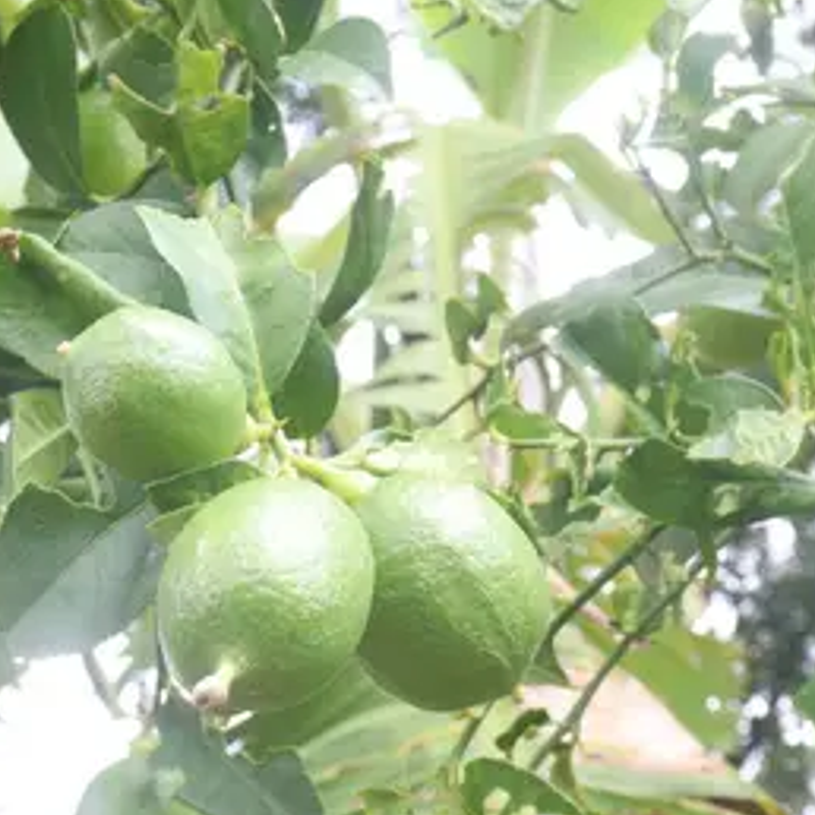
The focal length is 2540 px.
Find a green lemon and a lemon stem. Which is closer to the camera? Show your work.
Green lemon: pixel (450, 592), depth ≈ 65.2 cm
Lemon stem: pixel (601, 677), depth ≈ 82.5 cm
Compare the depths: 65.2 < 82.5
Answer: green lemon
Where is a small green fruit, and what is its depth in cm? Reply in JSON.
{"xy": [263, 595], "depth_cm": 59.0}
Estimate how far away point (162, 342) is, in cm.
61.3
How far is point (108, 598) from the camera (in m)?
0.714
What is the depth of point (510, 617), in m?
0.662
